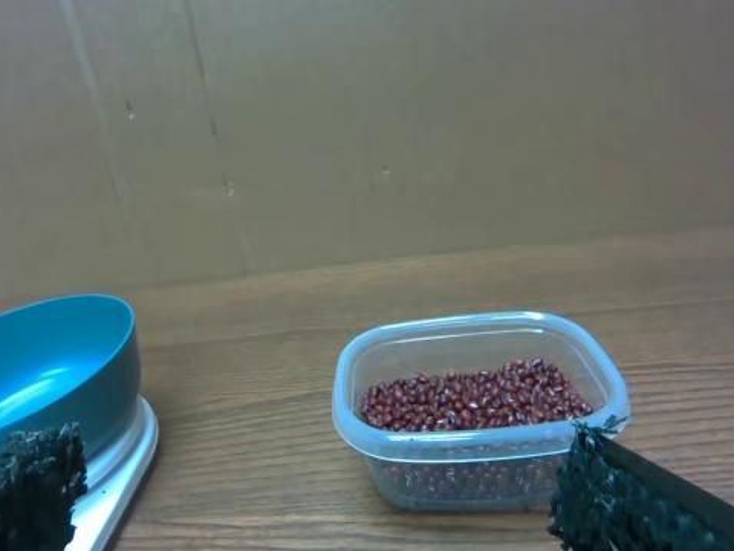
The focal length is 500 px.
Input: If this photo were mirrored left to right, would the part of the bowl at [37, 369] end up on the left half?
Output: no
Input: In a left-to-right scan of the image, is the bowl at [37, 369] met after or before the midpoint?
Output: before
